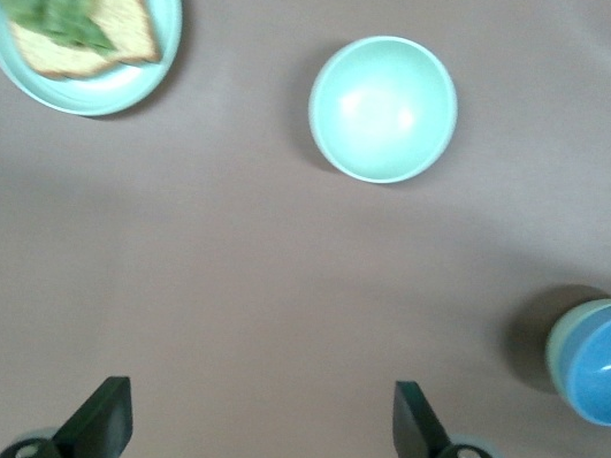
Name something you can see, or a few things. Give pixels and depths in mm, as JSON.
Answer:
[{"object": "pale sage-green bowl", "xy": [560, 344], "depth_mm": 469}]

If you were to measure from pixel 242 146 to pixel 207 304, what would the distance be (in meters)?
0.185

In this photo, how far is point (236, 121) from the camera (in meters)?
0.480

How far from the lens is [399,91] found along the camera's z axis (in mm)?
459

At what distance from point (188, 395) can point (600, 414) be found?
459mm

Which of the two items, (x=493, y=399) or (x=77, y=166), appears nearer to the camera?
(x=77, y=166)

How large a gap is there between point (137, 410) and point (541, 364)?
49.0 cm

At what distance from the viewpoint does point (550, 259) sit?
1.662 feet

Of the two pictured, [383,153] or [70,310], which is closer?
[383,153]

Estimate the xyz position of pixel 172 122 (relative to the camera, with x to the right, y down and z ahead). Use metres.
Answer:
(-0.145, -0.115, 0.479)

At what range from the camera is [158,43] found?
1.488ft

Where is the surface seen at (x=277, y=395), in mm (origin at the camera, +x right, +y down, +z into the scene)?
(-34, 201, 534)

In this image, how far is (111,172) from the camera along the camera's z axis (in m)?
0.488

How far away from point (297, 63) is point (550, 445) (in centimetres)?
54.1

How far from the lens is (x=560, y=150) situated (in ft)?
1.594

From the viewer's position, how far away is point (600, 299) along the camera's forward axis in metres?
0.514

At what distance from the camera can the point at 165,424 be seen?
1.777 feet

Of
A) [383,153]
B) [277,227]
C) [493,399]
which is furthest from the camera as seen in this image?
[493,399]
